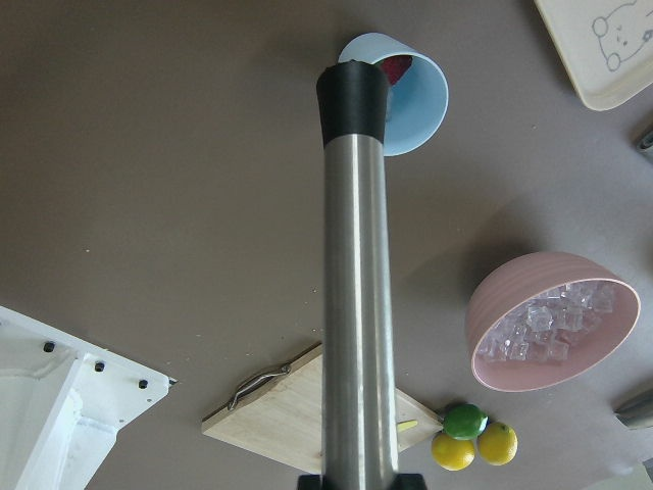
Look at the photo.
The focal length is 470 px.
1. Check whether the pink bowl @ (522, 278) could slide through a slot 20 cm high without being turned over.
yes
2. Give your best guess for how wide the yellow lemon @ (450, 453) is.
7.1 cm
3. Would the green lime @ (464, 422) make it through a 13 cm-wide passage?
yes
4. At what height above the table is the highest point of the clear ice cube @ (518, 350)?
6.7 cm
